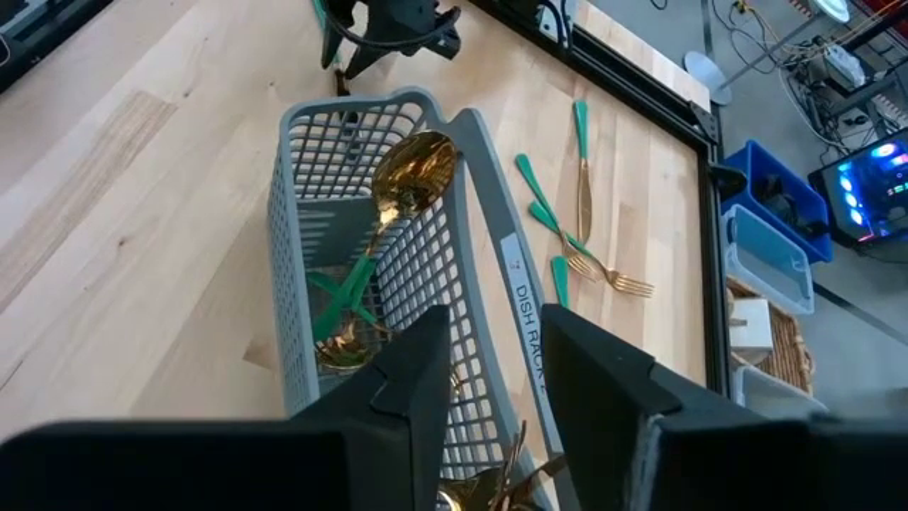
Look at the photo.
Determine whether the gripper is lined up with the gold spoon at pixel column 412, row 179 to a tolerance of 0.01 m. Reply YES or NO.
NO

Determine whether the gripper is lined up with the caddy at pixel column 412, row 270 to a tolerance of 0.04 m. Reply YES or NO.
NO

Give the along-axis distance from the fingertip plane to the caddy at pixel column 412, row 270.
0.206 m

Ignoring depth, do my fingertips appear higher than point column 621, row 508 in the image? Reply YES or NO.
YES

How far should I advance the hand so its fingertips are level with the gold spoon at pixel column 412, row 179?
0.156 m

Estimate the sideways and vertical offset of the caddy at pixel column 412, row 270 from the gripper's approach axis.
left by 0.039 m, then down by 0.071 m

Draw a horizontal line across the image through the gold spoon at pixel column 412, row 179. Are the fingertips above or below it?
below

